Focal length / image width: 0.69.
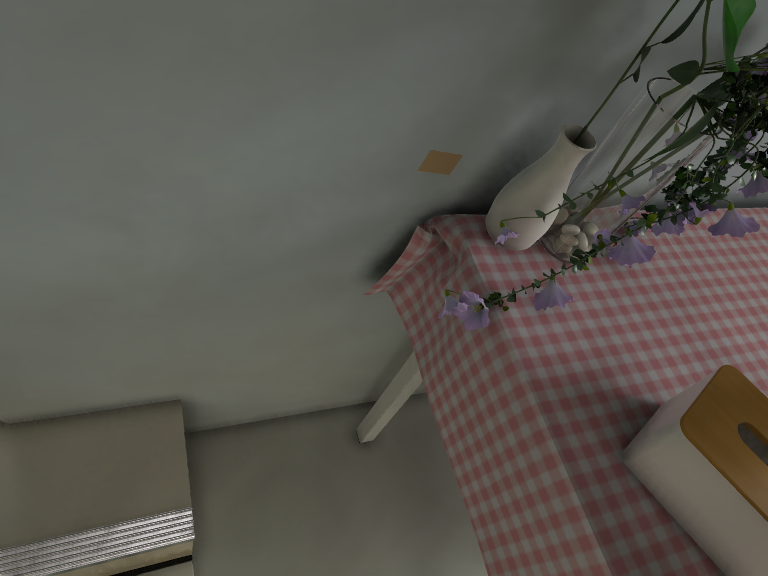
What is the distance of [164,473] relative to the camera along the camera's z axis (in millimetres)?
938

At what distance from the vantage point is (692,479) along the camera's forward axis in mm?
512

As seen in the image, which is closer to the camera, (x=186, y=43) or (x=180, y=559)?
(x=186, y=43)

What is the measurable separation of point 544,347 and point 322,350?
493 mm

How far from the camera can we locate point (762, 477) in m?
0.49

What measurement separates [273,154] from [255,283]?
0.25 metres

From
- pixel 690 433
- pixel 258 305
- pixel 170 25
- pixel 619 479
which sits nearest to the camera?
pixel 170 25

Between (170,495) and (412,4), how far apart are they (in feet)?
2.80

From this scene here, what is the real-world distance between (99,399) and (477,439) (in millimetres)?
665

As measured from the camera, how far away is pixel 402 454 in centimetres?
130.0

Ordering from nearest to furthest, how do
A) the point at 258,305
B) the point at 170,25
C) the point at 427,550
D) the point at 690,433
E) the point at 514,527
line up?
1. the point at 170,25
2. the point at 690,433
3. the point at 514,527
4. the point at 258,305
5. the point at 427,550

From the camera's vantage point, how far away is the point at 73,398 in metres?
0.90

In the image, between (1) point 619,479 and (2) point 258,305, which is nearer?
(1) point 619,479

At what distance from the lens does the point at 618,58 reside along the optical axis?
58.9cm

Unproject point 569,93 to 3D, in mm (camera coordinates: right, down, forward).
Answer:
(213, -223, 614)

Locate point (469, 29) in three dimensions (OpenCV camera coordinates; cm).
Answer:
(8.1, -24.4, 50.3)

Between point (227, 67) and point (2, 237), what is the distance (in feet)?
1.02

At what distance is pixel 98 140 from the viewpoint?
1.615 feet

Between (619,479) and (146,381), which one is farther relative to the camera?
(146,381)

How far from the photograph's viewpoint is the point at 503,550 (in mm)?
635

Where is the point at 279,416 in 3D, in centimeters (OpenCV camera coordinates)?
(-24.6, 30.2, 125.6)

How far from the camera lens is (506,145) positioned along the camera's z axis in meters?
0.66

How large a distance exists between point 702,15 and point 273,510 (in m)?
1.12
